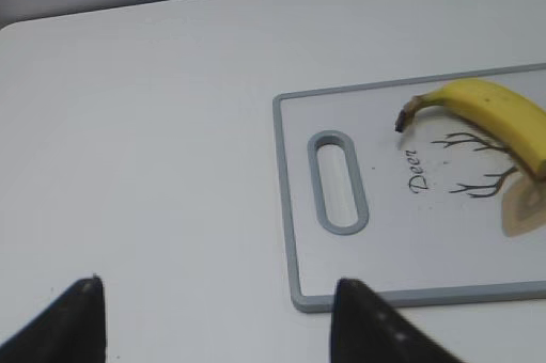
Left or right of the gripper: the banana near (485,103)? right
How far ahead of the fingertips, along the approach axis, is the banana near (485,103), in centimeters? 33.0
